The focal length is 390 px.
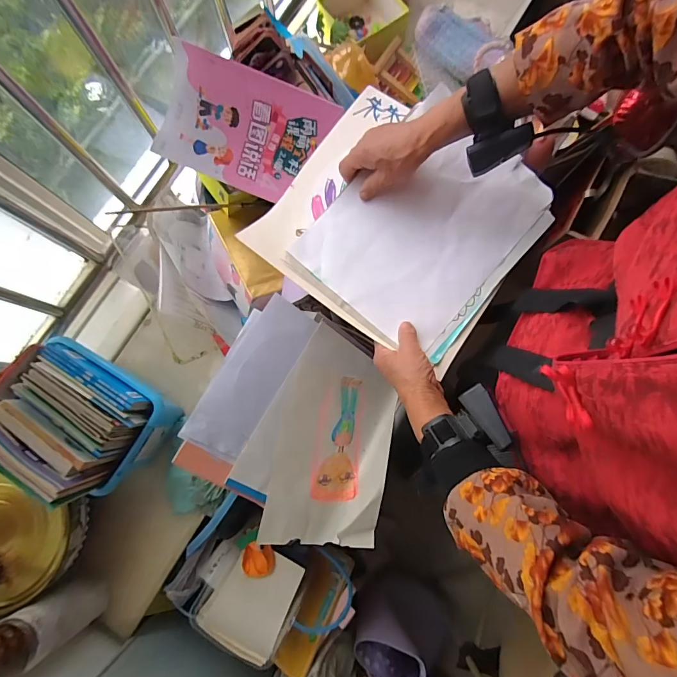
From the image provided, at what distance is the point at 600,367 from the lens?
23.3 centimetres

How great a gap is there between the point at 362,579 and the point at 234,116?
1.176m

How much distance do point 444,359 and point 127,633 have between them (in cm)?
79.1

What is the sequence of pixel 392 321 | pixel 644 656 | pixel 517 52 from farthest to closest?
pixel 392 321 → pixel 517 52 → pixel 644 656

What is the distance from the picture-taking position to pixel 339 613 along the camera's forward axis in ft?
2.588

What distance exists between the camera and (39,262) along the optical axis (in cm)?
75.5

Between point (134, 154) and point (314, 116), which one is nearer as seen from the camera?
point (314, 116)

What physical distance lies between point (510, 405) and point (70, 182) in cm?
95.6

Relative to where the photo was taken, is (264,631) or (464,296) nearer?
(464,296)

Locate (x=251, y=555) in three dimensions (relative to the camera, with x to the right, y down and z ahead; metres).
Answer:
(-0.164, 0.410, 0.731)

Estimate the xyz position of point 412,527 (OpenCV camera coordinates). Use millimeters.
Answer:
(235, 603, 1237)

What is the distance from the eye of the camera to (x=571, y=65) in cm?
35.9

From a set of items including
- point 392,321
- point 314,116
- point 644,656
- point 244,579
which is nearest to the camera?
point 644,656

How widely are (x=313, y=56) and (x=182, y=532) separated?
39.97 inches

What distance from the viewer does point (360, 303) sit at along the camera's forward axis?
0.513 meters

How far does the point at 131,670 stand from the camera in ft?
2.328

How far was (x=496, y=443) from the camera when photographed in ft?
1.276

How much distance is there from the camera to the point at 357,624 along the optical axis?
1.014 metres

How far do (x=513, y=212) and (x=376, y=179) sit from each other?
0.642 ft

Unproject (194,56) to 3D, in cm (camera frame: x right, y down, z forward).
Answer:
(-22.5, -44.1, 61.2)

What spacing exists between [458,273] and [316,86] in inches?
18.61

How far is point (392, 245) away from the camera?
0.537 meters

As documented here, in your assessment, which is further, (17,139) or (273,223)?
(17,139)
